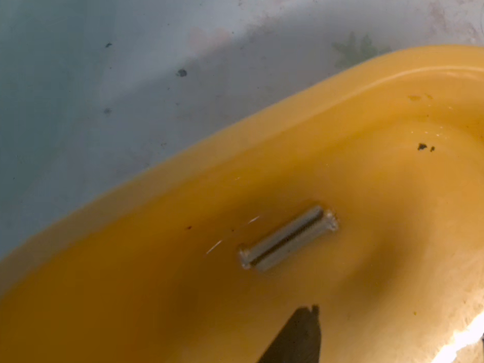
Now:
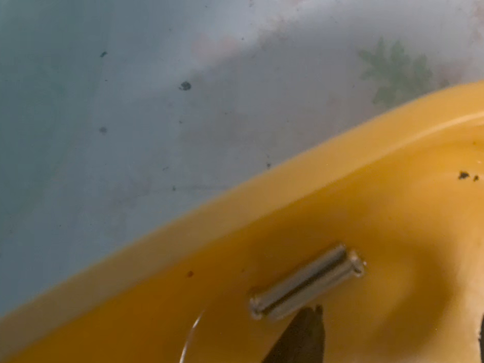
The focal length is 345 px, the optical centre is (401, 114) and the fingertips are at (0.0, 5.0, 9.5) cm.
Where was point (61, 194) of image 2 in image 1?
[68, 168]
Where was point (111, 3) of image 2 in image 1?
[115, 0]
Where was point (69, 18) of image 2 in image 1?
[77, 13]
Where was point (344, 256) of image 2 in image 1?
[321, 214]
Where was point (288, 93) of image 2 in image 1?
[272, 79]
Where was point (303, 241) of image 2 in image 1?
[283, 199]
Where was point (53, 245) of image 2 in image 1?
[59, 212]
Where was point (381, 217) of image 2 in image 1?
[353, 182]
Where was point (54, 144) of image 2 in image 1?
[62, 123]
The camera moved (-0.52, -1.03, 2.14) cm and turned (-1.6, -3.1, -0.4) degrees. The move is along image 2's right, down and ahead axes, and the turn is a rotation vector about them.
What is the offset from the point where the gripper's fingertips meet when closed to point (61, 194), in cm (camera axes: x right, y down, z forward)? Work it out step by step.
Match in image 1: (68, 168)
Lens distortion: small
Corrected for the turn = (68, 168) rotated by (1.6, 3.1, 0.4) degrees = (103, 154)
Parallax in x = 103 - 61 = 42 px
Pixels from centre = 103 - 401 = -298 px
Depth = (focal length · move right - pixels from centre · move ahead) / parallax = (345 · (-0.52) - (-298) · 2.14) / 42 = (-179.4 - (-637.72)) / 42 = 458.32 / 42 = 10.9 cm
Right of the camera ≈ -10.7 cm
Down from the camera ≈ 2.3 cm
Offset = (right, down, depth) - fingertips = (-10.7, 2.3, 10.9) - (0.0, 5.0, 9.5) = (-10.7, -2.7, 1.4) cm
Is that point where the fingertips would close? no
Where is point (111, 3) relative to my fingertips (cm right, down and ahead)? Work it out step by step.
Match in image 1: (115, 0)
Lens distortion: small
Corrected for the turn = (115, 0) rotated by (1.6, 3.1, 0.4) degrees = (143, -8)
Parallax in x = 143 - 111 = 32 px
Pixels from centre = 143 - 401 = -258 px
Depth = (focal length · move right - pixels from centre · move ahead) / parallax = (345 · (-0.52) - (-258) · 2.14) / 32 = (-179.4 - (-552.12)) / 32 = 372.72 / 32 = 11.6 cm
Right of the camera ≈ -9.7 cm
Down from the camera ≈ -3.6 cm
Offset = (right, down, depth) - fingertips = (-9.7, -3.6, 11.6) - (0.0, 5.0, 9.5) = (-9.7, -8.6, 2.1) cm
Is that point where the fingertips would close? no
